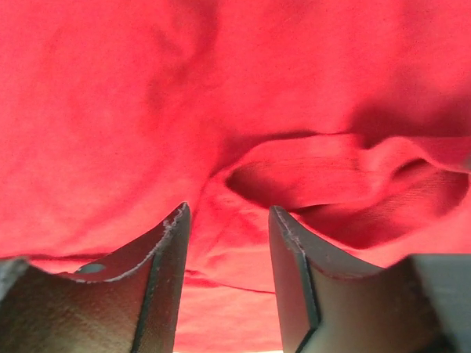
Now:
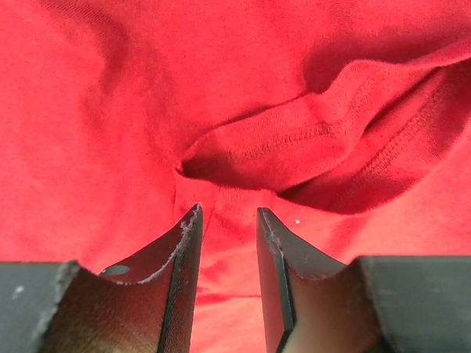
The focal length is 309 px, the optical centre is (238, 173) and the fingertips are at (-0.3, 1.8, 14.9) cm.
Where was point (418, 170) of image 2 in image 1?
[418, 223]
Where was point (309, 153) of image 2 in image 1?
[334, 182]
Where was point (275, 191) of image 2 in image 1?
[294, 207]
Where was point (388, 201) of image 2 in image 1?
[385, 242]
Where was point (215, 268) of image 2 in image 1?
[221, 261]
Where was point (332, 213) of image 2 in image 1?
[335, 239]
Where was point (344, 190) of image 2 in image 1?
[349, 221]
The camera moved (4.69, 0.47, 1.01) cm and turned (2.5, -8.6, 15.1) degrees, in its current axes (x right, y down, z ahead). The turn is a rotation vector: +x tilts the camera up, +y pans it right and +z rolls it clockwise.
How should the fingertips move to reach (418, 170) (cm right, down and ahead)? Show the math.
Same point in image 1: (418, 223)
Lens distortion: small
Corrected for the turn = (418, 223) rotated by (-2.5, 8.6, -15.1) degrees = (497, 182)
Disparity in x = 497 − 418 = 79 px
Pixels from centre = 497 − 238 = 259 px
Depth = (focal length × move right − pixels from centre × move ahead) / disparity = (309 × 4.69 − 259 × 1.01) / 79 = (1449.21 − 261.59) / 79 = 1187.62 / 79 = 15.0 cm
Right of the camera = (x − centre x) × depth / focal length = (418 − 238) × 15.0 / 309 = 8.7 cm
Down from the camera = (y − centre y) × depth / focal length = (170 − 173) × 15.0 / 309 = -0.1 cm
Offset = (right, down, depth) − fingertips = (8.7, -0.1, 15.0) − (-0.3, 1.8, 14.9) = (9.0, -1.9, 0.1) cm
Between the fingers? no
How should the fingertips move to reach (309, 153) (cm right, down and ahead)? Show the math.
Same point in image 1: (334, 182)
Lens distortion: small
Corrected for the turn = (334, 182) rotated by (-2.5, 8.6, -15.1) degrees = (388, 163)
Disparity in x = 388 − 309 = 79 px
Pixels from centre = 388 − 238 = 150 px
Depth = (focal length × move right − pixels from centre × move ahead) / disparity = (309 × 4.69 − 150 × 1.01) / 79 = (1449.21 − 151.5) / 79 = 1297.71 / 79 = 16.4 cm
Right of the camera = (x − centre x) × depth / focal length = (309 − 238) × 16.4 / 309 = 3.8 cm
Down from the camera = (y − centre y) × depth / focal length = (153 − 173) × 16.4 / 309 = -1.1 cm
Offset = (right, down, depth) − fingertips = (3.8, -1.1, 16.4) − (-0.3, 1.8, 14.9) = (4.1, -2.9, 1.5) cm
Between the fingers? no
